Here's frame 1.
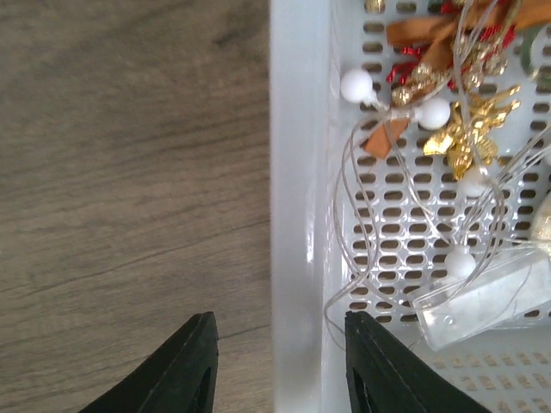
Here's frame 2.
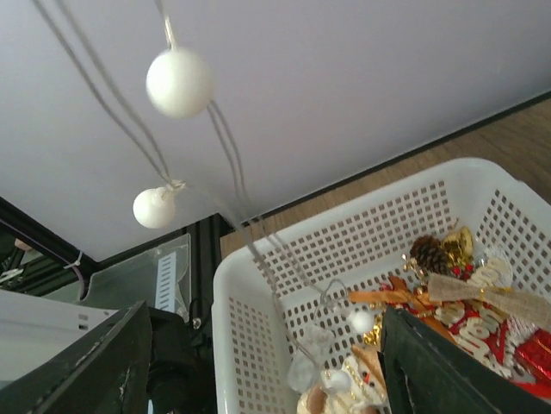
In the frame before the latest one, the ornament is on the right.
